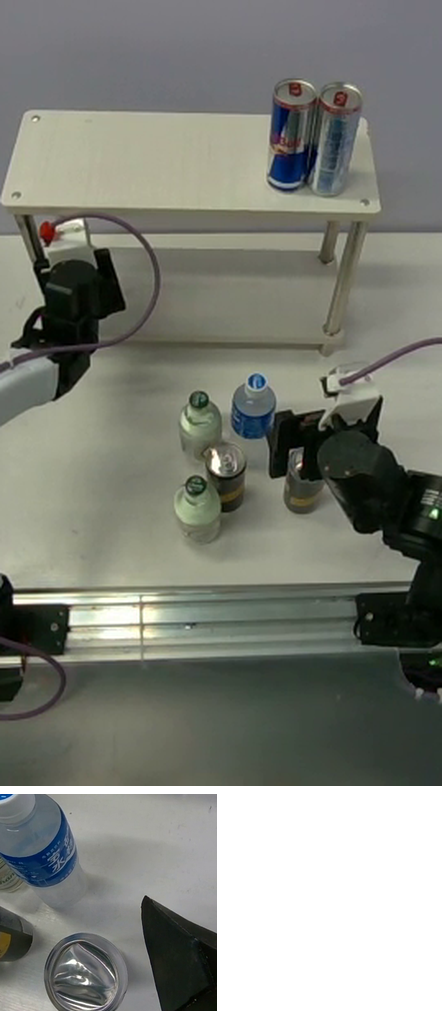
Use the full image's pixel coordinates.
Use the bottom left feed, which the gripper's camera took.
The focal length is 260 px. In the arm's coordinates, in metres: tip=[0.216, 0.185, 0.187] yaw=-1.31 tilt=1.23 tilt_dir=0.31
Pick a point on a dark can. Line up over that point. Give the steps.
Dark can: pixel (12, 937)
Going straight down, the gripper lands at: (95, 937)
Error right in the image ≈ -0.076 m
Error up in the image ≈ -0.006 m
Image right, in the arm's axes = (cos(yaw), sin(yaw)) = (cos(-1.31), sin(-1.31)) = (0.258, -0.966)
Image up, in the arm's axes = (-sin(yaw), cos(yaw)) = (0.966, 0.258)
Move = error right · image right + error up · image up = -0.076 · (0.258, -0.966) + (-0.006) · (0.966, 0.258) = (-0.025, 0.072) m
Target = tip + move = (0.216, 0.185) + (-0.025, 0.072) = (0.191, 0.257) m
Distance to move = √((-0.025)² + 0.072²) = 0.076 m
Lined up before moving (within 0.02 m)? 0.076 ≥ 0.02, so no
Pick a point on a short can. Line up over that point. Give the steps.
Short can: pixel (85, 976)
Going straight down, the gripper lands at: (95, 937)
Error right in the image ≈ 0.006 m (measured parallel to the ground, though from here the point appears left of the landing spot)
Error up in the image ≈ -0.040 m
Image right, in the arm's axes = (cos(yaw), sin(yaw)) = (cos(-1.31), sin(-1.31)) = (0.258, -0.966)
Image up, in the arm's axes = (-sin(yaw), cos(yaw)) = (0.966, 0.258)
Move = error right · image right + error up · image up = 0.006 · (0.258, -0.966) + (-0.040) · (0.966, 0.258) = (-0.037, -0.016) m
Target = tip + move = (0.216, 0.185) + (-0.037, -0.016) = (0.179, 0.169) m
Distance to move = √((-0.037)² + (-0.016)²) = 0.040 m
Lined up before moving (within 0.02 m)? 0.040 ≥ 0.02, so no
